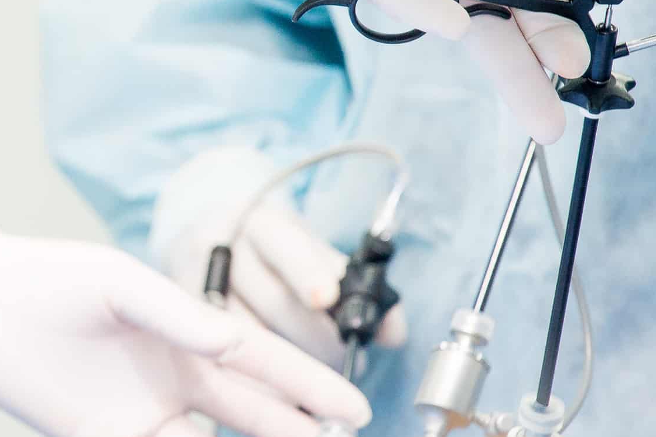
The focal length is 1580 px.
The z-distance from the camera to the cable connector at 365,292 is ninety-seven centimetres.
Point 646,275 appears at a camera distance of ninety-two centimetres.
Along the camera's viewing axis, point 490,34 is sixty-nine centimetres out.
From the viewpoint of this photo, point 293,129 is one hundred twenty-one centimetres away.
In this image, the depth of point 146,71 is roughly one hundred eighteen centimetres.
